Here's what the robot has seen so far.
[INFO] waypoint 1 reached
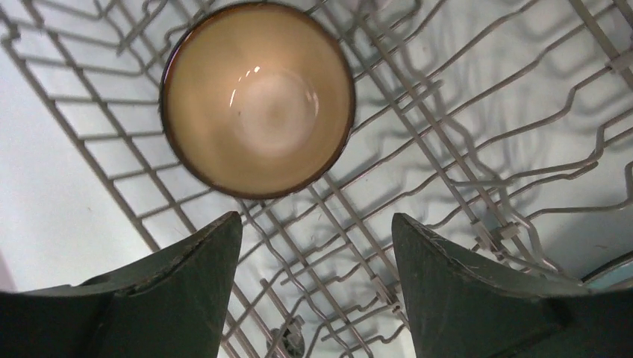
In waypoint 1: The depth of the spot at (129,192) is 29.4 centimetres.
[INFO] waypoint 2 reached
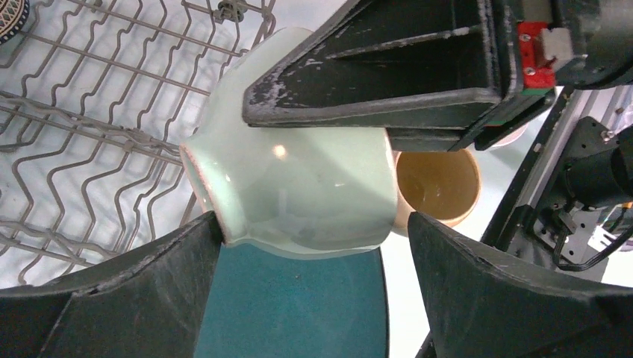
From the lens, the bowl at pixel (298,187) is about 11.9 centimetres away.
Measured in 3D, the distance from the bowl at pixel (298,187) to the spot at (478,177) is 23.0 centimetres.
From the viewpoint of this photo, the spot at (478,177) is 29.1 centimetres away.
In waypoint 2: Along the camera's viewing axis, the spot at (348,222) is 12.5 centimetres out.
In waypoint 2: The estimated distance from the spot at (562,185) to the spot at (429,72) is 39.6 centimetres.
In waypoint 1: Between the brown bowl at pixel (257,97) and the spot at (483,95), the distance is 15.7 centimetres.
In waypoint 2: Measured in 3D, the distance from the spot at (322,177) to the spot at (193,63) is 30.9 centimetres.
